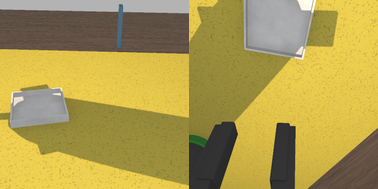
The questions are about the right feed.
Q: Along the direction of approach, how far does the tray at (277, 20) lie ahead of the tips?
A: 20.2 cm.
